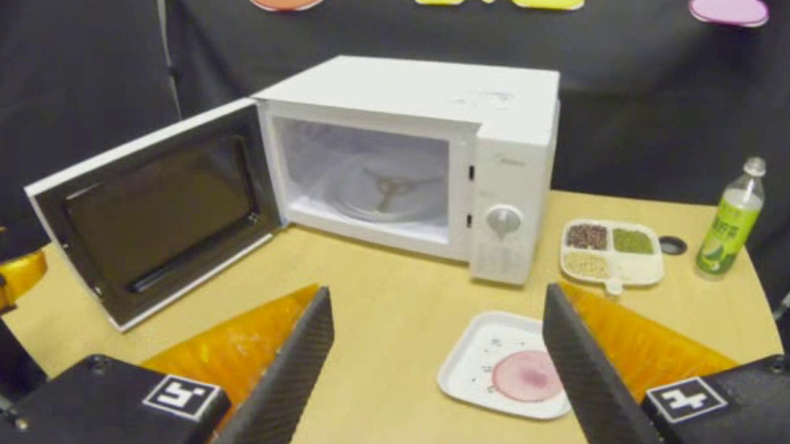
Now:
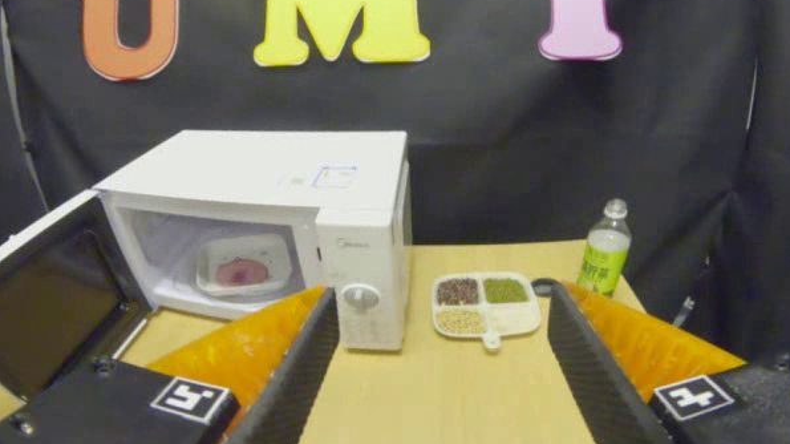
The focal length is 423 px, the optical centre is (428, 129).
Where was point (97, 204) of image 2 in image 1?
[252, 111]
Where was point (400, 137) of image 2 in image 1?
[553, 75]
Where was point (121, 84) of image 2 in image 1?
[277, 14]
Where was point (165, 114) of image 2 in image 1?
[318, 45]
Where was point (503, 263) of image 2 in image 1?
[634, 216]
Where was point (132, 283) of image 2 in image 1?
[268, 194]
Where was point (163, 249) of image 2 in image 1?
[306, 166]
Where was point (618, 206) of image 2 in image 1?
[757, 164]
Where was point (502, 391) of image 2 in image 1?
hidden
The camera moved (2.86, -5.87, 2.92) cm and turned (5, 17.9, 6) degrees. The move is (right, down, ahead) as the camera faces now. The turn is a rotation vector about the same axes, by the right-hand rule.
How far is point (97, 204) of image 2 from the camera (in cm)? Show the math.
Match in image 1: (252, 111)
Lens distortion: too large to triangulate
Depth by eye ≈ 43.2 cm
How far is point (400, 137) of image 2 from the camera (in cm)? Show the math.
Match in image 1: (553, 75)
Lens distortion: too large to triangulate
Depth by eye ≈ 67.6 cm
